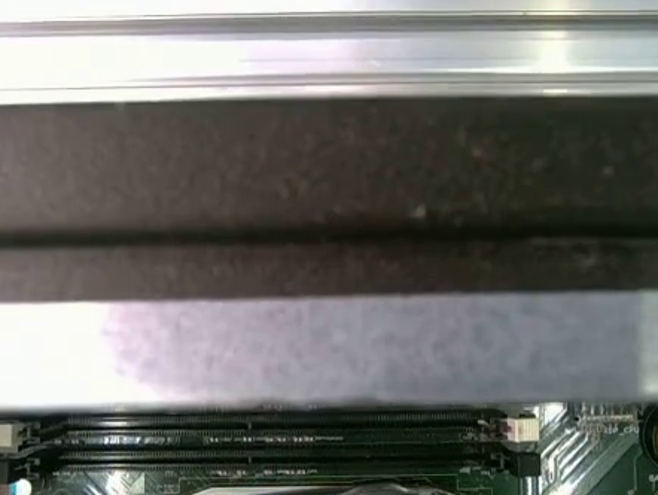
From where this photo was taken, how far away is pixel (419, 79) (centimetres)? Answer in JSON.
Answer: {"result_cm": 21.4}
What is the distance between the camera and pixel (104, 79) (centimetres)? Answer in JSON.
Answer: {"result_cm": 21.8}
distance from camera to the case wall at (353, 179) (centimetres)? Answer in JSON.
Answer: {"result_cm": 3.5}
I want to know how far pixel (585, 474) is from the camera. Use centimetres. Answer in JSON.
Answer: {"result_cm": 17.4}
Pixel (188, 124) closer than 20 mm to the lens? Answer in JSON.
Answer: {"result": false}
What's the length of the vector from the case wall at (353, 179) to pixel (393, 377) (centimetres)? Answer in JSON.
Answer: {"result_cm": 1.2}
